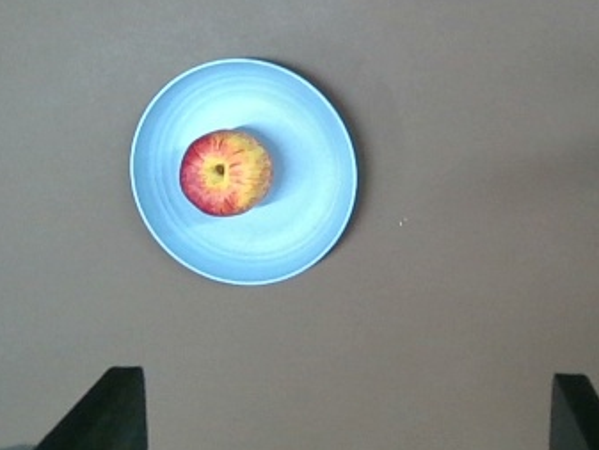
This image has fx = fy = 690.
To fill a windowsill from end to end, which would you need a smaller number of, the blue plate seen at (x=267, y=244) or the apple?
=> The blue plate
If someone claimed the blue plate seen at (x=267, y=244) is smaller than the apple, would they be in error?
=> Yes
